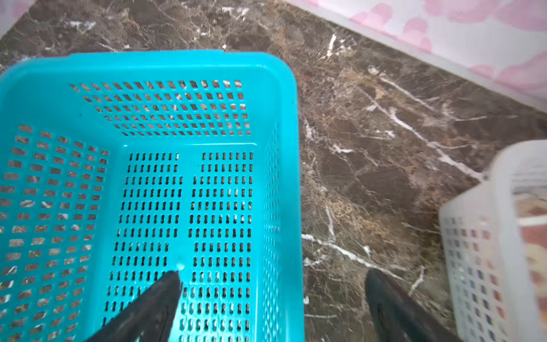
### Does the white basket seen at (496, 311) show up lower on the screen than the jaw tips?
yes

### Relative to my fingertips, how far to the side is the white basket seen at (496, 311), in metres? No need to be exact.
right: 0.18

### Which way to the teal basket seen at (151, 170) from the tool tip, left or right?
left

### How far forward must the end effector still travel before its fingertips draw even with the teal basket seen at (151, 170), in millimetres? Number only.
164

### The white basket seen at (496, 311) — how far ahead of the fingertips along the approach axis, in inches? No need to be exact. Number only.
1

